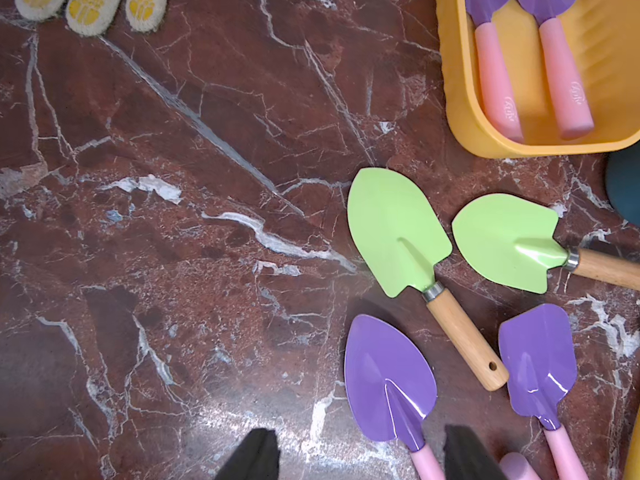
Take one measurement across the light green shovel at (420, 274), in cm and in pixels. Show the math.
True size ~ 18.5 cm
Edge pixels: (361, 169), (481, 383)
Size in the image = sqrt((481 - 361)**2 + (383 - 169)**2) = 245 px
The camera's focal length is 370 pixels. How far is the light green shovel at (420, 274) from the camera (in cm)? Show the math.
Depth = focal length * true size / size in the image = 370 * 18.5 / 245 = 27.9 cm
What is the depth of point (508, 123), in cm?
29.5
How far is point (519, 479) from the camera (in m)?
0.293
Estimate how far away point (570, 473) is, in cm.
31.0
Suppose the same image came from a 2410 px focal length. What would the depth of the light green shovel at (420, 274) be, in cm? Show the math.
Depth = focal length * true size / size in the image = 2410 * 18.5 / 245 = 182.0 cm
